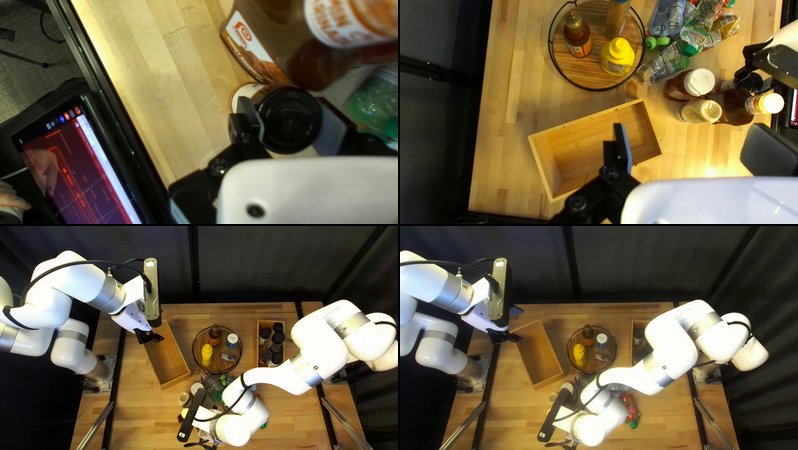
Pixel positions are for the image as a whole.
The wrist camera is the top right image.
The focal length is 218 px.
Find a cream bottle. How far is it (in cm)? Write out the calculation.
Position in the image: (699, 112)
Endpoints: (699, 99), (699, 123)
Size in pixels = 123 − 99 = 24 px
Actual size ≈ 5.3 cm
Distance = focal length × actual size / size in pixels = 218 × 5.3 / 24 = 48.1 cm
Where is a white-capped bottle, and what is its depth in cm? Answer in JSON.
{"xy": [699, 81], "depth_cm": 42.2}
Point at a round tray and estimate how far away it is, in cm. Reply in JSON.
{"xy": [593, 77], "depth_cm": 55.2}
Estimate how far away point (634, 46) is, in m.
0.550
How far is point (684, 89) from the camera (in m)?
0.446
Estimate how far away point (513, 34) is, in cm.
58.2
